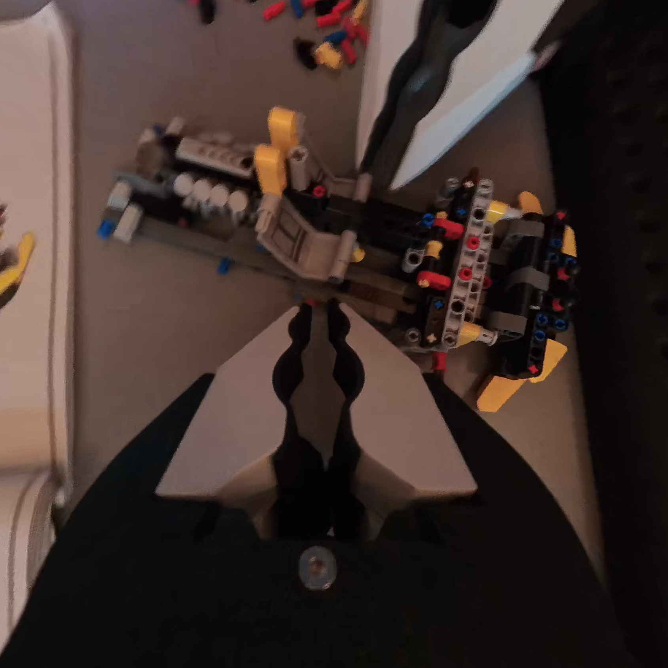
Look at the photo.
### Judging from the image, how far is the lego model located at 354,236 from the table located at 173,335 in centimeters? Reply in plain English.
The table located at 173,335 lies at a distance from the lego model located at 354,236 of about 10.1 cm.

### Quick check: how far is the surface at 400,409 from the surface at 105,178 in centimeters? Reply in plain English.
distance from the surface at 400,409 to the surface at 105,178 is roughly 19.8 cm

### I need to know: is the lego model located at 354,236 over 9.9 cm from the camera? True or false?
true

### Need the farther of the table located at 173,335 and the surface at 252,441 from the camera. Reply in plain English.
For the table located at 173,335 versus the surface at 252,441, the deeper object is the table located at 173,335.

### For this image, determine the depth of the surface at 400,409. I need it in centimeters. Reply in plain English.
The distance between the lens and the surface at 400,409 is 8.4 cm.

